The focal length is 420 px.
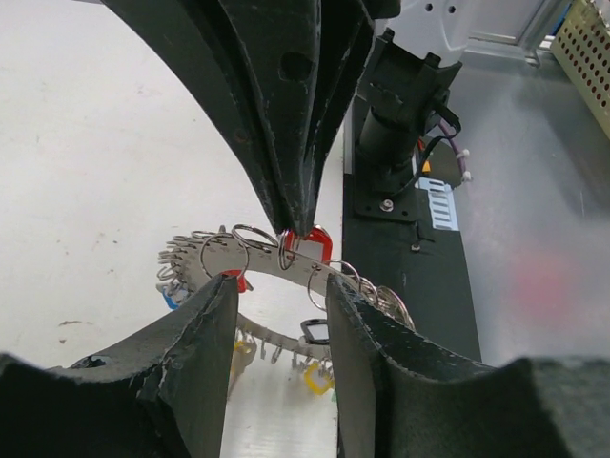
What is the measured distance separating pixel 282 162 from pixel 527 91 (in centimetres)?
61.2

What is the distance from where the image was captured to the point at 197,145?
47.0cm

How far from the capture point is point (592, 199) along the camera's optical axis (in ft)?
1.663

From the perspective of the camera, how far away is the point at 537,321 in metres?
0.403

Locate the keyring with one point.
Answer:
(256,254)

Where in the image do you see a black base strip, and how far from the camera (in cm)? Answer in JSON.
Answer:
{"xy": [409, 286], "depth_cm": 40.3}

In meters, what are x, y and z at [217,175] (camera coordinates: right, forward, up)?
(-0.096, 0.450, 0.059)

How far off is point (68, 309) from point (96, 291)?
27mm

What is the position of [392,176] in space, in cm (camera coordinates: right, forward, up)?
(9.7, 47.1, 5.9)

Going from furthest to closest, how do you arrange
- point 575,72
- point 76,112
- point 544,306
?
point 575,72
point 76,112
point 544,306

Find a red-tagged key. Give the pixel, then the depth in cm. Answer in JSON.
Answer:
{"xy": [316, 239], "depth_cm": 17.6}

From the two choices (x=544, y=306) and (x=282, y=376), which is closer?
(x=282, y=376)

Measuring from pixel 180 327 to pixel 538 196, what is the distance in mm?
511

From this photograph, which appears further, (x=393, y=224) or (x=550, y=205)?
(x=550, y=205)

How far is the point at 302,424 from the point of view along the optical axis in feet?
1.057

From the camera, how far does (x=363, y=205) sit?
1.468 feet

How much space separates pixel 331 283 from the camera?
5.36 inches

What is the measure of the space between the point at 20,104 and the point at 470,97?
581mm

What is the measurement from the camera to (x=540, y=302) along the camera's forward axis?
1.363 ft

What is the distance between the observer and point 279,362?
34.6cm
